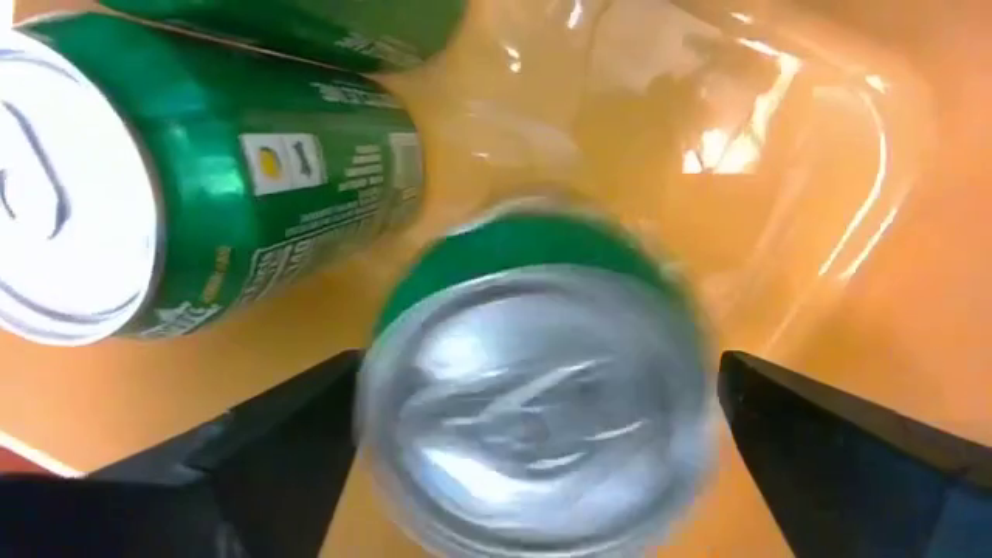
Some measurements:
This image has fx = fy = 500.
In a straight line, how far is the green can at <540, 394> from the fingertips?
22 millimetres.
